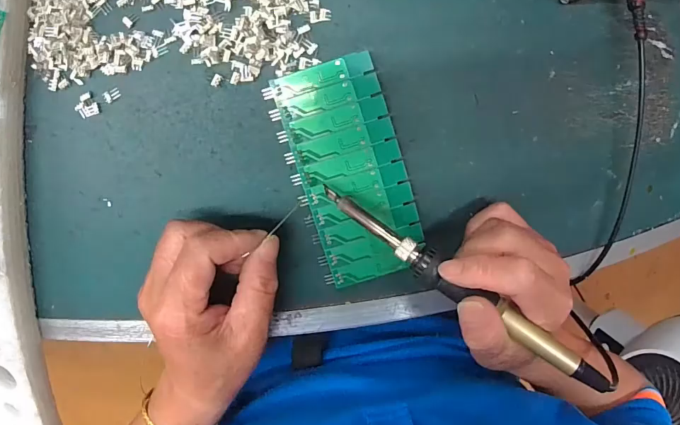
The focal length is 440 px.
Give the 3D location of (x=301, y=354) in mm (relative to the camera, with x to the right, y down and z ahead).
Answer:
(-29, 119, 347)

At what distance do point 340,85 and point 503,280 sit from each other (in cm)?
14.6

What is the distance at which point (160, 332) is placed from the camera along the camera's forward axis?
21.2cm

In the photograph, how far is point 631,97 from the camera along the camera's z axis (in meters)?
0.289

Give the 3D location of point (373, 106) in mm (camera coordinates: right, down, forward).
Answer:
(21, -63, 257)

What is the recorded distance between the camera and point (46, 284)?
27.4 cm

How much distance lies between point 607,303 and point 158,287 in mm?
1496

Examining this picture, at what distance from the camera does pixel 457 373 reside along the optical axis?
0.298 meters

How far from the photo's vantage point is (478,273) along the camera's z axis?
209 mm

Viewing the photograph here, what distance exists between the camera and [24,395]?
258mm

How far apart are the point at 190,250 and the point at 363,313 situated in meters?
0.136

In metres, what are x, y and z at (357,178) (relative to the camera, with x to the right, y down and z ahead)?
(0.011, -0.021, 0.268)

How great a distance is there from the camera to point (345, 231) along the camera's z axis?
276 mm

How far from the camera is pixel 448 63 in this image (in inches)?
10.51

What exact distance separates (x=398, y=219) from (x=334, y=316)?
0.080 meters

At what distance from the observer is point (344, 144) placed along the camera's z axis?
0.859ft

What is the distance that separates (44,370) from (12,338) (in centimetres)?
5.1
